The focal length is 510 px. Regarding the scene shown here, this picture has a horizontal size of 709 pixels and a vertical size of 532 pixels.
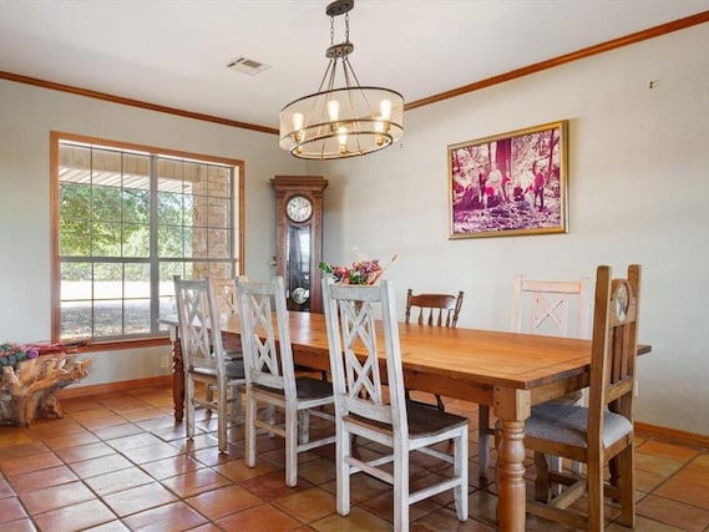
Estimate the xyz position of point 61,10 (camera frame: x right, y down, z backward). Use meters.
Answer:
(-1.66, -1.45, -2.87)

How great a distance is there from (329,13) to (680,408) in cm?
313

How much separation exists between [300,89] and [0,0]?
2057 millimetres

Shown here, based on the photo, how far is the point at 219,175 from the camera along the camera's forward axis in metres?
5.14

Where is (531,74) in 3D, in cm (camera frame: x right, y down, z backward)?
(131, -142, -377)

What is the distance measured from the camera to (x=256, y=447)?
2.87 meters

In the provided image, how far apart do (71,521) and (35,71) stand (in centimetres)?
328

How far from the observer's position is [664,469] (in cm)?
268

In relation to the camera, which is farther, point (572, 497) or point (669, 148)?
point (669, 148)

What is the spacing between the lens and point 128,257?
453 cm

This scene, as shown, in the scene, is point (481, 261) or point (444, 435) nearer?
point (444, 435)

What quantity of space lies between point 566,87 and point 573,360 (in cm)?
238

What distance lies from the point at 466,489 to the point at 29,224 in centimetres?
372

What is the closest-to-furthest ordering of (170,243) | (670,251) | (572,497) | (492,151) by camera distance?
(572,497), (670,251), (492,151), (170,243)

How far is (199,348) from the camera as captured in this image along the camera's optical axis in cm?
304

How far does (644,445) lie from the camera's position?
9.98ft

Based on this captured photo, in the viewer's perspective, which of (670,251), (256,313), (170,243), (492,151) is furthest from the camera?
(170,243)

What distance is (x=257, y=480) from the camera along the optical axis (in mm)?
2512

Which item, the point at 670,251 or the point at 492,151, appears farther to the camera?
the point at 492,151

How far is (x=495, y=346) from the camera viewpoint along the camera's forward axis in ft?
7.55

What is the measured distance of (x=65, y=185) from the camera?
4217mm

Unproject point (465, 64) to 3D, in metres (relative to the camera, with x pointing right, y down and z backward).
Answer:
(0.81, -1.47, -3.71)

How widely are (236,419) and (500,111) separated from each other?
296 centimetres
